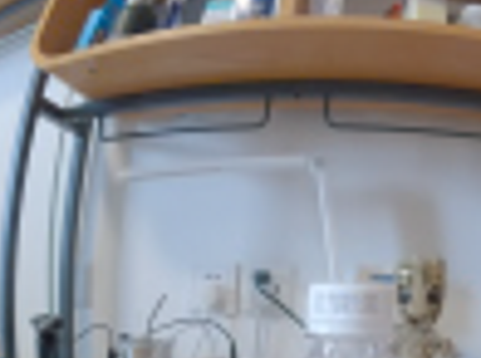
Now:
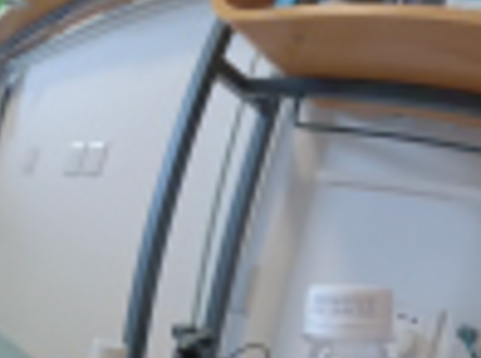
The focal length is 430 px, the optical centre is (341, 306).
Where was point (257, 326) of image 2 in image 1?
[99, 311]
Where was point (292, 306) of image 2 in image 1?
[122, 288]
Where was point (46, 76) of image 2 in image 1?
out of view
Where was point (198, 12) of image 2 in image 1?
[26, 54]
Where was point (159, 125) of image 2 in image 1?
[1, 161]
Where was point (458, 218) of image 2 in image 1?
[239, 185]
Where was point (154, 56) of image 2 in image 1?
out of view
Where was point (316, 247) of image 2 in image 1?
[133, 235]
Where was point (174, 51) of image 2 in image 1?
[8, 94]
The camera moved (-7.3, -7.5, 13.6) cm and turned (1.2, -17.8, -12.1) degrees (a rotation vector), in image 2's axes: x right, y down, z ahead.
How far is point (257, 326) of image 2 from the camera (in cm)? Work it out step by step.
Match in image 1: (99, 311)
Lens distortion: too large to triangulate
Depth ~ 67.8 cm
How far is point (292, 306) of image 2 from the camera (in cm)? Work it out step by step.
Match in image 1: (122, 288)
Lens distortion: too large to triangulate
Depth ~ 65.8 cm
